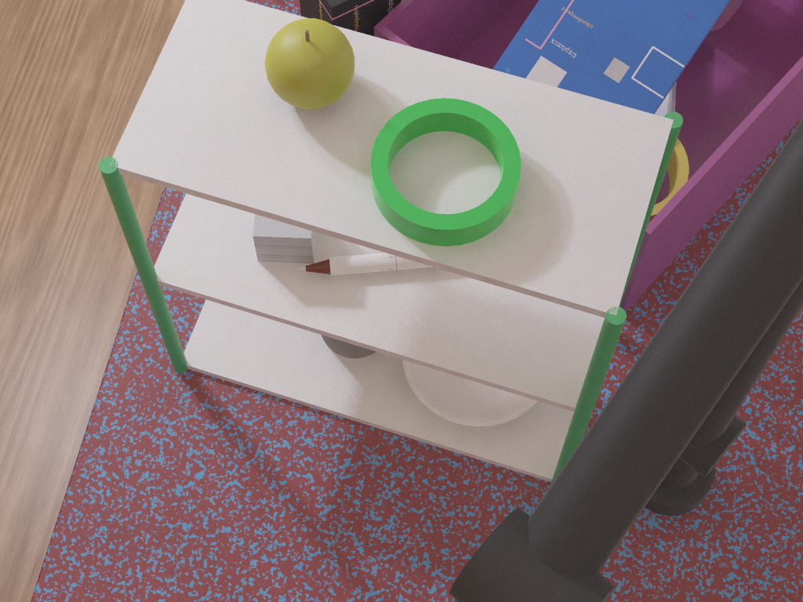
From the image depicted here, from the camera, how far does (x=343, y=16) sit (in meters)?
1.264

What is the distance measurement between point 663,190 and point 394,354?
0.395 meters

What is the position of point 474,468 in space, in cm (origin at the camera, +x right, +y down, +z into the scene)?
(6.4, 14.6, 129.5)

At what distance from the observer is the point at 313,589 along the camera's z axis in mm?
1251

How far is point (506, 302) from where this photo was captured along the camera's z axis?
115.3 centimetres

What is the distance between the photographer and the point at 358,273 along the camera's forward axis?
1157mm

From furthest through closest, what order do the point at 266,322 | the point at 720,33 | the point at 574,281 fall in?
the point at 720,33
the point at 266,322
the point at 574,281

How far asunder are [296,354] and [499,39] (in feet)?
1.281

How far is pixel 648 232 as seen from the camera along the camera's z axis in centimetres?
119.9

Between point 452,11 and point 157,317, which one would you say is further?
point 452,11

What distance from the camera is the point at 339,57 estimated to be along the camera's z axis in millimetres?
975

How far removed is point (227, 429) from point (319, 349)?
0.109m

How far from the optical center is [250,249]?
1171 mm

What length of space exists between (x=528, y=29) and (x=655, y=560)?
47.8 centimetres

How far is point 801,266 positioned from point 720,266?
36 millimetres

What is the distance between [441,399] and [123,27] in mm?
1155

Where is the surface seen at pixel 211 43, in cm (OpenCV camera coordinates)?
(-13.3, -18.0, 103.6)

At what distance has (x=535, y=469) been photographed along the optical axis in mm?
1285

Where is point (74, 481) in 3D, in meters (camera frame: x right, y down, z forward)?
(-0.284, 0.157, 1.288)

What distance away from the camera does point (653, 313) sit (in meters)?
1.356

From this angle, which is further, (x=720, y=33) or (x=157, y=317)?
(x=720, y=33)

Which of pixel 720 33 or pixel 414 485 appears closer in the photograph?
pixel 414 485

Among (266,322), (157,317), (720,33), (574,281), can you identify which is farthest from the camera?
(720,33)
